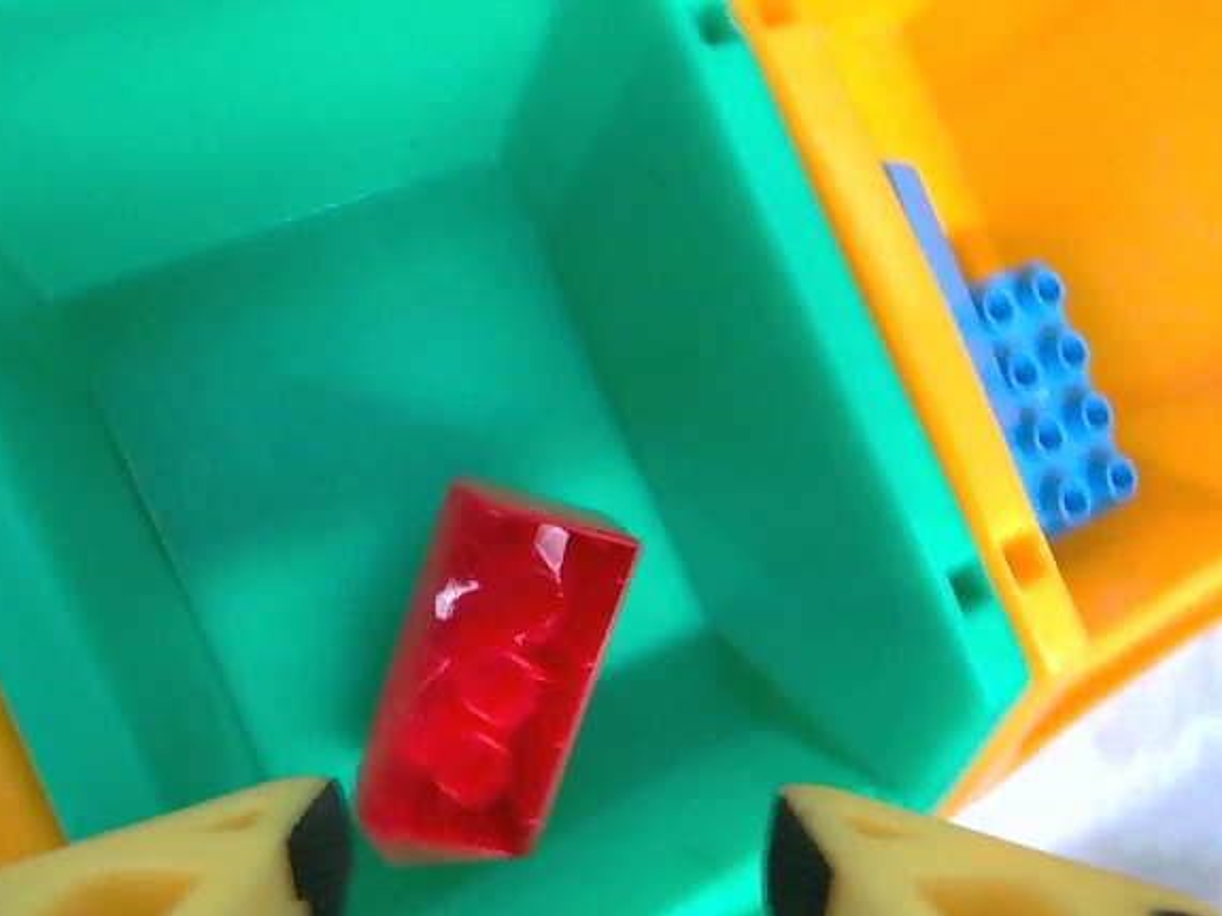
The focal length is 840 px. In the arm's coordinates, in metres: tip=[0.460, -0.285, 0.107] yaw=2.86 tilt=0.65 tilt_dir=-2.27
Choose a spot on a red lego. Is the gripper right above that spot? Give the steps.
Red lego: at (496, 674)
Going straight down, the gripper lands at: (473, 760)
Gap right in the image ≈ 0.004 m
Gap up in the image ≈ 0.015 m
Image right, in the arm's axes = (cos(yaw), sin(yaw)) = (cos(2.86), sin(2.86)) = (-0.961, 0.278)
Image up, in the arm's axes = (-sin(yaw), cos(yaw)) = (-0.278, -0.961)
Move = gap right · image right + gap up · image up = 0.004 · (-0.961, 0.278) + 0.015 · (-0.278, -0.961) = (-0.008, -0.013) m
New position = tip + move = (0.460, -0.285) + (-0.008, -0.013) = (0.452, -0.298) m
Distance to move = √((-0.008)² + (-0.013)²) = 0.015 m
Lined up (within 0.02 m)? 0.015 < 0.02, so yes
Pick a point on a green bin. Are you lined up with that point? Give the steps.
Green bin: at (778, 426)
Going straight down, the gripper lands at: (473, 760)
Gap right in the image ≈ 0.044 m
Gap up in the image ≈ 0.054 m
Image right, in the arm's axes = (cos(yaw), sin(yaw)) = (cos(2.86), sin(2.86)) = (-0.961, 0.278)
Image up, in the arm's axes = (-sin(yaw), cos(yaw)) = (-0.278, -0.961)
Move = gap right · image right + gap up · image up = 0.044 · (-0.961, 0.278) + 0.054 · (-0.278, -0.961) = (-0.057, -0.040) m
New position = tip + move = (0.460, -0.285) + (-0.057, -0.040) = (0.403, -0.325) m
Distance to move = √((-0.057)² + (-0.040)²) = 0.070 m
Lined up (within 0.02 m)? 0.070 ≥ 0.02, so no
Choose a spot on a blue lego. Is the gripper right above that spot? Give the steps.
Blue lego: at (1053, 394)
Going straight down, the gripper lands at: (473, 760)
Gap right in the image ≈ 0.142 m
Gap up in the image ≈ 0.078 m
Image right, in the arm's axes = (cos(yaw), sin(yaw)) = (cos(2.86), sin(2.86)) = (-0.961, 0.278)
Image up, in the arm's axes = (-sin(yaw), cos(yaw)) = (-0.278, -0.961)
Move = gap right · image right + gap up · image up = 0.142 · (-0.961, 0.278) + 0.078 · (-0.278, -0.961) = (-0.158, -0.035) m
New position = tip + move = (0.460, -0.285) + (-0.158, -0.035) = (0.302, -0.320) m
Distance to move = √((-0.158)² + (-0.035)²) = 0.162 m
Lined up (within 0.02 m)? 0.162 ≥ 0.02, so no
